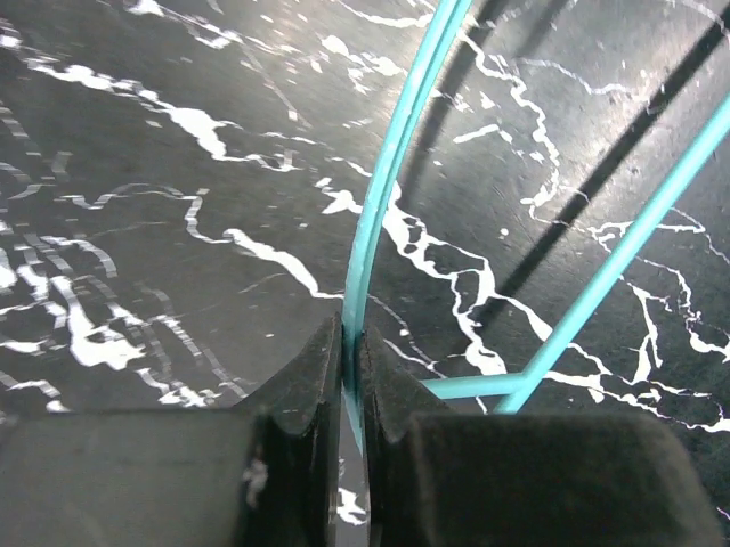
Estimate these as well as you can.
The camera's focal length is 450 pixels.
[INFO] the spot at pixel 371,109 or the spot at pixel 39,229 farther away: spot at pixel 39,229
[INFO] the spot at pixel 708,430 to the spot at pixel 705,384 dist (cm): 2
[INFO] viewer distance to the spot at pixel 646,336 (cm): 18
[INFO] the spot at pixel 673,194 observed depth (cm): 17
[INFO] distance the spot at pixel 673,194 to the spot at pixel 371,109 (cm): 12
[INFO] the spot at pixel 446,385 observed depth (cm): 19
